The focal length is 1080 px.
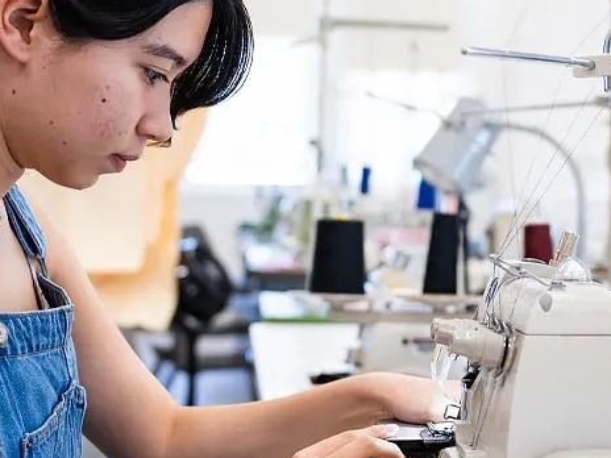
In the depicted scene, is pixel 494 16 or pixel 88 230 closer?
pixel 88 230

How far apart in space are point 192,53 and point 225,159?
650cm

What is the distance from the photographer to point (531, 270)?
982mm

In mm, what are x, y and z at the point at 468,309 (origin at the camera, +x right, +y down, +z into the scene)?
(337, 169, 2259)

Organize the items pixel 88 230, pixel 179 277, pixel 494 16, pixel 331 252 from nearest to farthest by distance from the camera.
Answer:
pixel 331 252, pixel 88 230, pixel 179 277, pixel 494 16

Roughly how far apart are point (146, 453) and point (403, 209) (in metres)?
2.24

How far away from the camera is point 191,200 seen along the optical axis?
7.50 m

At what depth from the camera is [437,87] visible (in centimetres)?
730

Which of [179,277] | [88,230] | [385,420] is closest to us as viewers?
[385,420]

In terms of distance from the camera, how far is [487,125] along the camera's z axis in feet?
7.91

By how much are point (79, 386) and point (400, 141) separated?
5.82 meters

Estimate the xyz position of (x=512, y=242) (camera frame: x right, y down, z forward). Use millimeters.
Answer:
(233, 16, 1232)

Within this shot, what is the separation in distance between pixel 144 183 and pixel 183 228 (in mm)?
2920

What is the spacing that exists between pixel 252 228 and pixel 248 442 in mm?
5067

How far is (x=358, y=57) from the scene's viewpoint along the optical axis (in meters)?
7.49

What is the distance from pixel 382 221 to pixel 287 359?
1289 millimetres

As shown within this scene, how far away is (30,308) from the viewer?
1086 mm

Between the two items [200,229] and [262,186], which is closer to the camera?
[200,229]

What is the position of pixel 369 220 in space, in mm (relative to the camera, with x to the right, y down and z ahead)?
(206, -27, 3515)

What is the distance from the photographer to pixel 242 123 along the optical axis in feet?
24.0

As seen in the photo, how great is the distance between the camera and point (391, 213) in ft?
11.5

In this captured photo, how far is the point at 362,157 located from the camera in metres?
6.97

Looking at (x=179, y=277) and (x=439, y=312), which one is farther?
(x=179, y=277)
